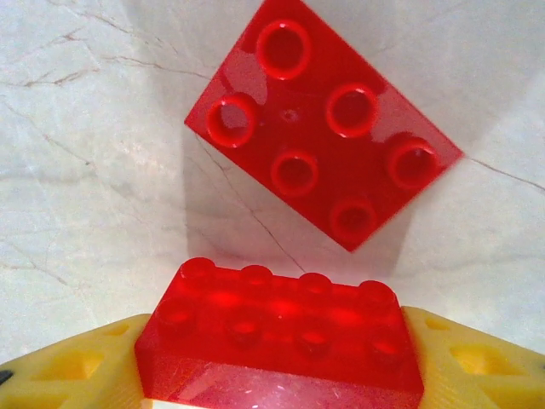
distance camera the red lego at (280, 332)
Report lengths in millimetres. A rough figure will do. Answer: 75
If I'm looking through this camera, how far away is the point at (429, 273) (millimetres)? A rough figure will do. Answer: 100
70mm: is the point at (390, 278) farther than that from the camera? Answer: Yep.
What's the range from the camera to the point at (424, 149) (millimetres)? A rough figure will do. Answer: 62
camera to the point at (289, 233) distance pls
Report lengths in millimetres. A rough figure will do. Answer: 99
